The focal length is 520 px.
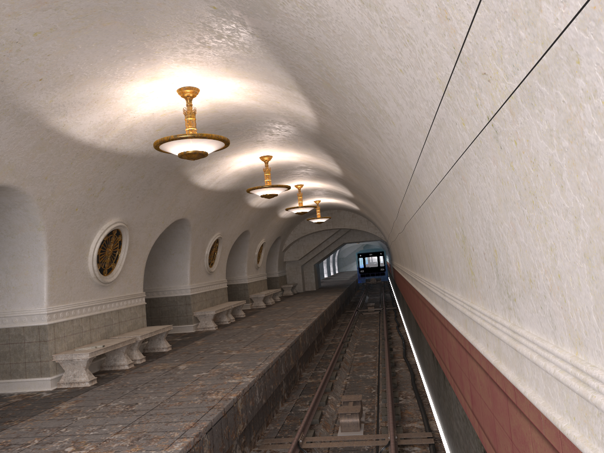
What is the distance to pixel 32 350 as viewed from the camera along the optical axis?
25.9 ft

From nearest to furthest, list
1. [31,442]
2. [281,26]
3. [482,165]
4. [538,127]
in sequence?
1. [538,127]
2. [482,165]
3. [281,26]
4. [31,442]

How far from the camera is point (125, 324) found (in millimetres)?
10249

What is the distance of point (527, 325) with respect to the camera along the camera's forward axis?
1967 millimetres

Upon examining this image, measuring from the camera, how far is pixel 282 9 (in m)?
3.77

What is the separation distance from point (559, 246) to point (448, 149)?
1.21 metres

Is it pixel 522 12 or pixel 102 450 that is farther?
pixel 102 450

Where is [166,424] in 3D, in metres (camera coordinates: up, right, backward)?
(-2.08, -1.42, -5.49)

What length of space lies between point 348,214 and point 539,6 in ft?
81.4

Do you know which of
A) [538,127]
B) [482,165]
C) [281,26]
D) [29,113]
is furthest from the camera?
[29,113]

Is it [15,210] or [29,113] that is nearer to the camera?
[29,113]

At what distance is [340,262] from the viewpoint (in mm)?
63456

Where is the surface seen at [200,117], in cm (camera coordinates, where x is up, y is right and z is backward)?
(173, -162, -830)

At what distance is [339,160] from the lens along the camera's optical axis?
400 inches

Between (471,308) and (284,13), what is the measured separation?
246cm

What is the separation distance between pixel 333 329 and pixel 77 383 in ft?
41.3

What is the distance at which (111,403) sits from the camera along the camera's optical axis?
662cm

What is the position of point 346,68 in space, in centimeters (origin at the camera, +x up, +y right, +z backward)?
(119, 34, -395)

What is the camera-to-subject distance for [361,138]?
618 cm

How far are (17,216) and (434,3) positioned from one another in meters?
7.29

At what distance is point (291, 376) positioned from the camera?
10.9 m

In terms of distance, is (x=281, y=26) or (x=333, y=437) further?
(x=333, y=437)

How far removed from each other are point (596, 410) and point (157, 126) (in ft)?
25.1
